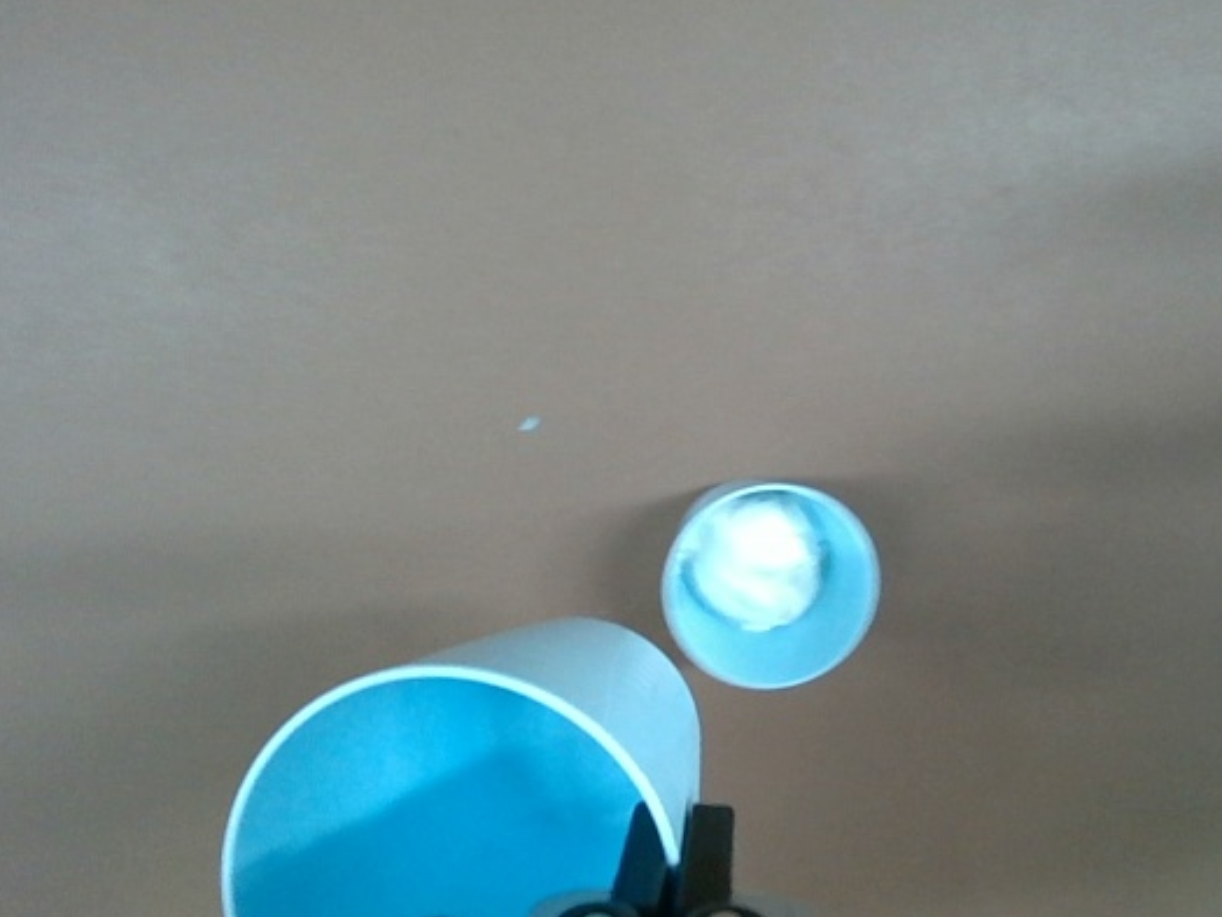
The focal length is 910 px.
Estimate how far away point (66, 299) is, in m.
0.351
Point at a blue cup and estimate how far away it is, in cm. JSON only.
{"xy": [770, 582], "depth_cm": 37.4}
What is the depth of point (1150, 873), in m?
0.470
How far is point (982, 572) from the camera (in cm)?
42.1
